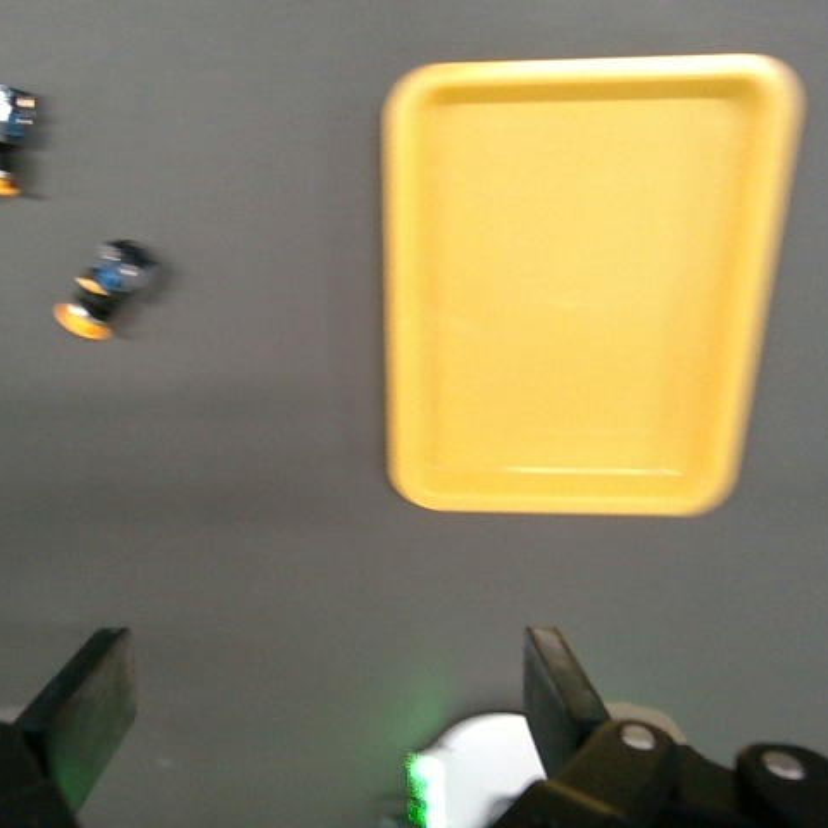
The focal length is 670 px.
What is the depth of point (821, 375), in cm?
51.1
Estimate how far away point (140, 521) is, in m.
0.62
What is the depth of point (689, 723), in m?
0.64
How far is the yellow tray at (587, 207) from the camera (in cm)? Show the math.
Actual size ≈ 33.0 cm
Opposite edges: (592, 61), (592, 511)
Size in the image = 511 − 61 = 450 px
Distance = focal length × actual size ÷ size in the image = 670 × 33.0 ÷ 450 = 49.1 cm
